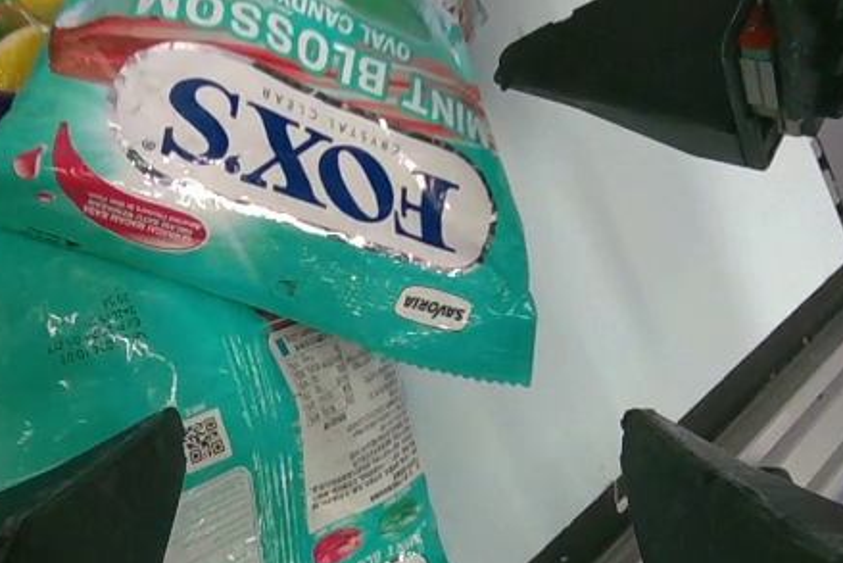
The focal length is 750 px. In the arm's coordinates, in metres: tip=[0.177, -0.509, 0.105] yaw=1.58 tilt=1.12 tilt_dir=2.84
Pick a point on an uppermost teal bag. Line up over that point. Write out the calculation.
Uppermost teal bag: pixel (244, 122)
Where the gripper would land: (291, 435)
Error right in the image ≈ -0.026 m
Error up in the image ≈ 0.067 m
Image right, in the arm's axes = (cos(yaw), sin(yaw)) = (cos(1.58), sin(1.58)) = (-0.009, 1.000)
Image up, in the arm's axes = (-sin(yaw), cos(yaw)) = (-1.000, -0.009)
Move = error right × image right + error up × image up = -0.026 × (-0.009, 1.000) + 0.067 × (-1.000, -0.009) = (-0.067, -0.027) m
Goal = tip + move = (0.177, -0.509) + (-0.067, -0.027) = (0.110, -0.536) m
Distance to move = √((-0.067)² + (-0.027)²) = 0.072 m
Lined up already (within 0.02 m)? 0.072 ≥ 0.02, so no
